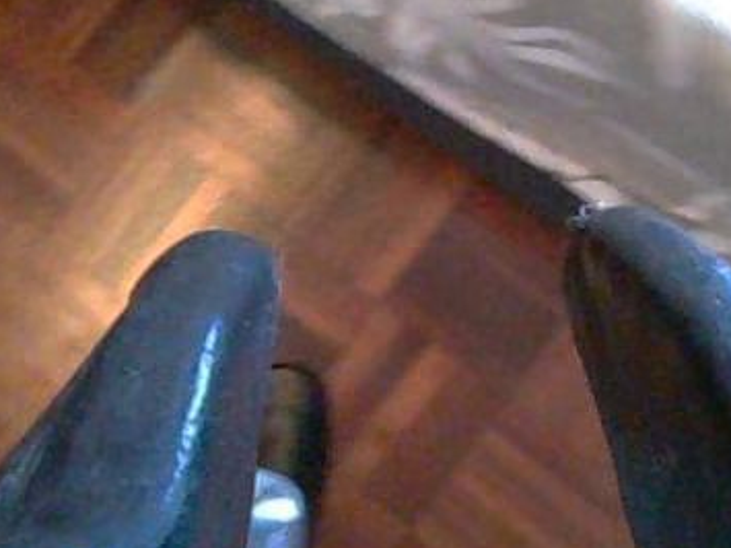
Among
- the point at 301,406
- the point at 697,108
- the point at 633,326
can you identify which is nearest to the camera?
the point at 633,326

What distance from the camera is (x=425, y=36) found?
0.383 m

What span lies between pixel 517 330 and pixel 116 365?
612mm

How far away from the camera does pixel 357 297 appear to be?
0.678m

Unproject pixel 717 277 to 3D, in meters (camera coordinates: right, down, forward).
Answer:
(0.033, 0.000, 0.076)

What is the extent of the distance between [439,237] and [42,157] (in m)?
0.337

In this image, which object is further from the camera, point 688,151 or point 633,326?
point 688,151

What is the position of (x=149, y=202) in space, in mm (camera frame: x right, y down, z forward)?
(-177, -60, 691)

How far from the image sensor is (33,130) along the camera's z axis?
2.301ft

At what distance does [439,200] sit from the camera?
66.5 cm

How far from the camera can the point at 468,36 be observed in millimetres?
352

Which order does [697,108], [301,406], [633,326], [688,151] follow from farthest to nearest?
1. [301,406]
2. [688,151]
3. [697,108]
4. [633,326]

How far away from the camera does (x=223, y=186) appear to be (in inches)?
26.92

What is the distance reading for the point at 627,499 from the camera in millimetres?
89

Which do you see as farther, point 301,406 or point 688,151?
point 301,406

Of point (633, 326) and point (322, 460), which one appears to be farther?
point (322, 460)

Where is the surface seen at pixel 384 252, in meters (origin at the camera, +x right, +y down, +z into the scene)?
(0.015, -0.018, 0.673)

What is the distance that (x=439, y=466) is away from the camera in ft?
2.216

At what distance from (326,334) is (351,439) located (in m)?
0.087

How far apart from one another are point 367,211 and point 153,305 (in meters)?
0.598

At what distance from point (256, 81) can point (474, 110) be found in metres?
0.300

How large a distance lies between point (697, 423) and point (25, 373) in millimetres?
711

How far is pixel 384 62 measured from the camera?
0.438 metres
